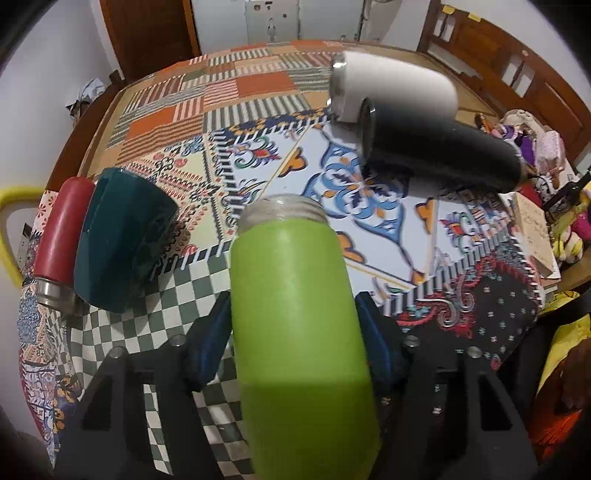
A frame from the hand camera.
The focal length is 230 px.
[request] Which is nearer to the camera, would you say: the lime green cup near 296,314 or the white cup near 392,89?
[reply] The lime green cup.
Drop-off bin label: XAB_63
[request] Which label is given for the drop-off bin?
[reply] XAB_63
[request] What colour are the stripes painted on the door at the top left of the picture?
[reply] No stripes; it's plain brown.
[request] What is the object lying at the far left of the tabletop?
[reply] It is a red container with a silver-coloured metal end.
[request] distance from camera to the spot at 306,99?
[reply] 0.560m.
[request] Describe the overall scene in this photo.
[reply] A gripper with dark fingers reaches over a table covered by a patchwork-patterned cloth. Several bottle-like containers in different colours lie on the table or are held up close to the camera. A wooden headboard-like piece and a pile of colourful items are visible on the right.
